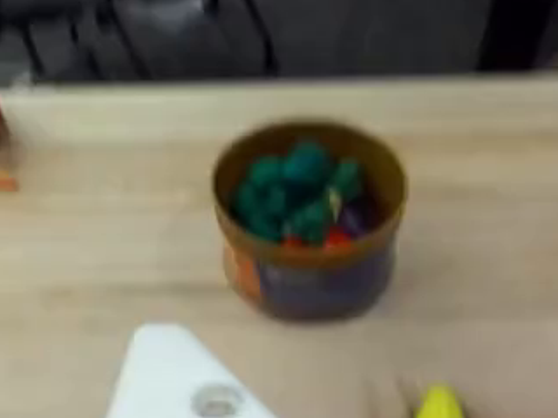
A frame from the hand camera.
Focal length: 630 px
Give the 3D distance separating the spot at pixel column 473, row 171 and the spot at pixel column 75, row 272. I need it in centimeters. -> Estimated: 36.2 cm.
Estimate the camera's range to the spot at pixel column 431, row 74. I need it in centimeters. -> The spot at pixel column 431, row 74 sits about 226.3 cm away.
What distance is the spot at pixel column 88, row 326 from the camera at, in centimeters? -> Approximately 48.1 cm.
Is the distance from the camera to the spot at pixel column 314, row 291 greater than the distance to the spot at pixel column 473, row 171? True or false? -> False
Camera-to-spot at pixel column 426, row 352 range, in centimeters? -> Depth: 45.4 cm.
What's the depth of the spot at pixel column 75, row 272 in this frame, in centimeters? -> 51.9 cm, roughly.
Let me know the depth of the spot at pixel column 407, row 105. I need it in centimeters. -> The spot at pixel column 407, row 105 sits about 66.0 cm away.
